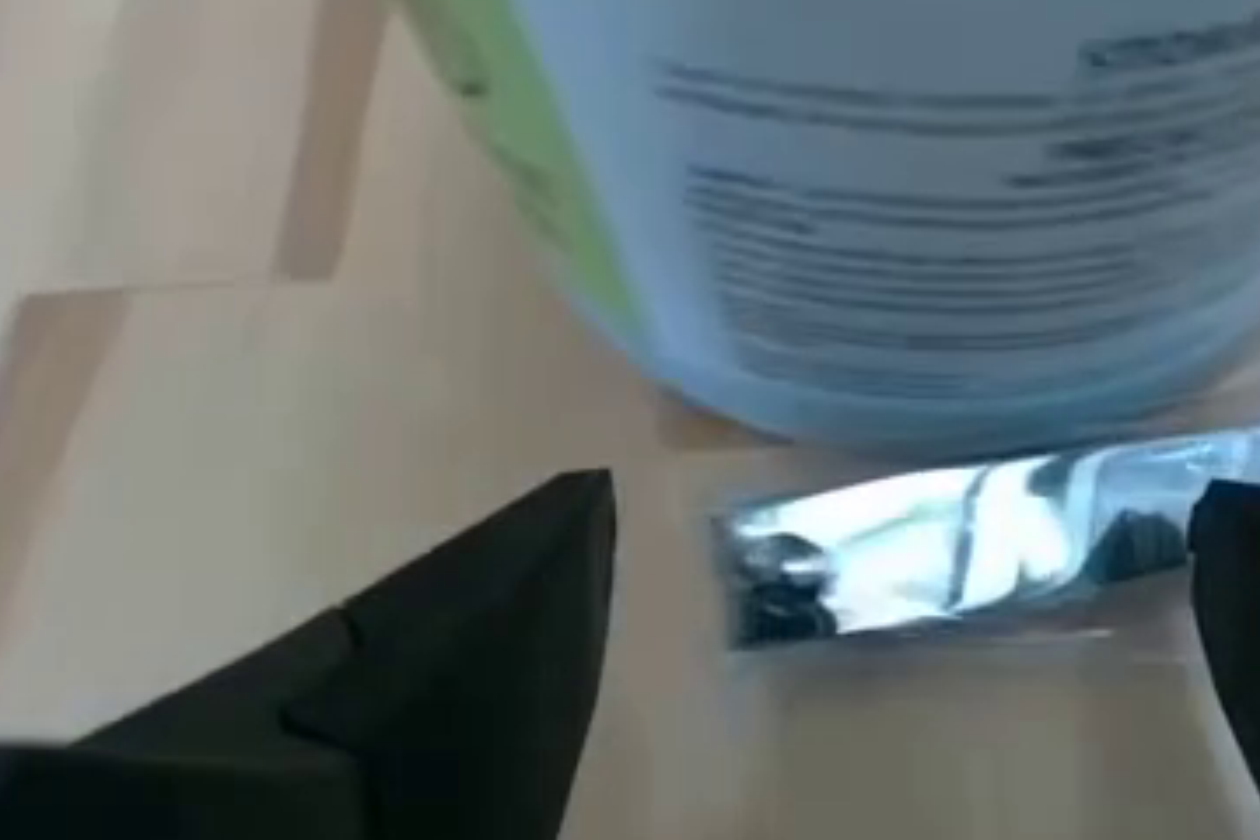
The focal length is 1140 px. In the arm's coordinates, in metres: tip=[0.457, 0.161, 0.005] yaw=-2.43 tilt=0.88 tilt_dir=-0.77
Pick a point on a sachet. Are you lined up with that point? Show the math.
Sachet: pixel (1097, 519)
Spot straight below the gripper: (905, 555)
Error right in the picture ≈ 0.020 m
Error up in the picture ≈ 0.004 m
Picture right, in the arm's axes = (cos(yaw), sin(yaw)) = (cos(-2.43), sin(-2.43)) = (-0.757, -0.653)
Picture up, in the arm's axes = (-sin(yaw), cos(yaw)) = (0.653, -0.757)
Move = error right × picture right + error up × picture up = 0.020 × (-0.757, -0.653) + 0.004 × (0.653, -0.757) = (-0.013, -0.016) m
Goal = tip + move = (0.457, 0.161) + (-0.013, -0.016) = (0.444, 0.145) m
Length of the move = √((-0.013)² + (-0.016)²) = 0.021 m
Lined up (within 0.02 m)? 0.021 ≥ 0.02, so no
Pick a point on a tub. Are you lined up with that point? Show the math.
Tub: pixel (1006, 1)
Spot straight below the gripper: (905, 555)
Error right in the picture ≈ 0.007 m
Error up in the picture ≈ 0.011 m
Picture right, in the arm's axes = (cos(yaw), sin(yaw)) = (cos(-2.43), sin(-2.43)) = (-0.757, -0.653)
Picture up, in the arm's axes = (-sin(yaw), cos(yaw)) = (0.653, -0.757)
Move = error right × picture right + error up × picture up = 0.007 × (-0.757, -0.653) + 0.011 × (0.653, -0.757) = (0.002, -0.013) m
Goal = tip + move = (0.457, 0.161) + (0.002, -0.013) = (0.459, 0.148) m
Length of the move = √(0.002² + (-0.013)²) = 0.013 m
Lined up (within 0.02 m)? 0.013 < 0.02, so yes
